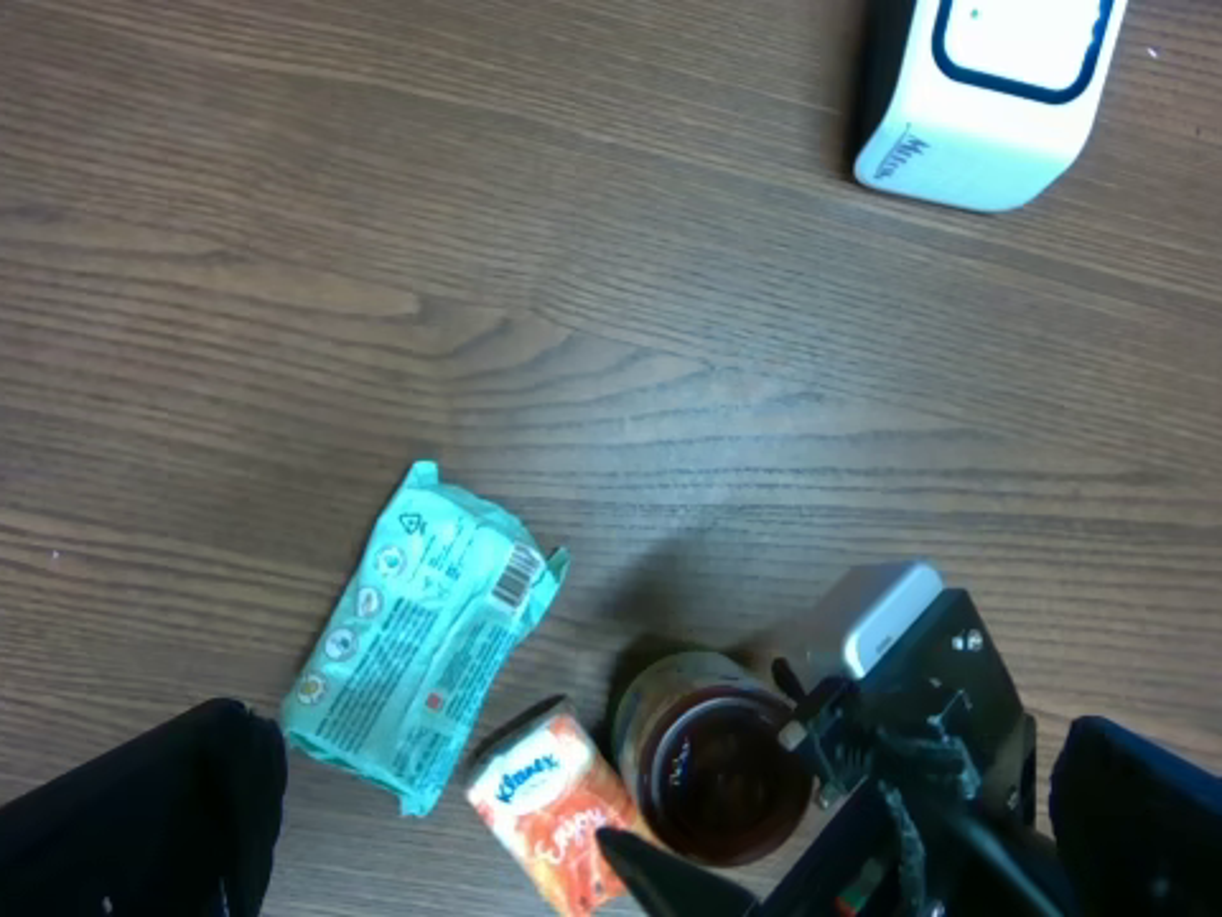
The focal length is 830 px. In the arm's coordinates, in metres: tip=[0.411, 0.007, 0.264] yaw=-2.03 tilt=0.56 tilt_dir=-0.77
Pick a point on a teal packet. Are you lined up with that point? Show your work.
Teal packet: at (456, 582)
Spot straight below the gripper: (545, 587)
Offset right in the image ≈ -0.035 m
Offset up in the image ≈ 0.001 m
Image right, in the arm's axes = (cos(yaw), sin(yaw)) = (cos(-2.03), sin(-2.03)) = (-0.443, -0.896)
Image up, in the arm's axes = (-sin(yaw), cos(yaw)) = (0.896, -0.443)
Move = offset right * image right + offset up * image up = -0.035 * (-0.443, -0.896) + 0.001 * (0.896, -0.443) = (0.016, 0.031) m
Goal = tip + move = (0.411, 0.007) + (0.016, 0.031) = (0.427, 0.038) m
Distance to move = sqrt(0.016^2 + 0.031^2) = 0.035 m
Lined up (within 0.02 m)? 0.035 >= 0.02, so no
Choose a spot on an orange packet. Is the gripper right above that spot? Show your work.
Orange packet: at (546, 793)
Spot straight below the gripper: (545, 587)
Offset right in the image ≈ 0.001 m
Offset up in the image ≈ -0.082 m
Image right, in the arm's axes = (cos(yaw), sin(yaw)) = (cos(-2.03), sin(-2.03)) = (-0.443, -0.896)
Image up, in the arm's axes = (-sin(yaw), cos(yaw)) = (0.896, -0.443)
Move = offset right * image right + offset up * image up = 0.001 * (-0.443, -0.896) + (-0.082) * (0.896, -0.443) = (-0.074, 0.035) m
Goal = tip + move = (0.411, 0.007) + (-0.074, 0.035) = (0.337, 0.042) m
Distance to move = sqrt((-0.074)^2 + 0.035^2) = 0.082 m
Lined up (within 0.02 m)? 0.082 >= 0.02, so no
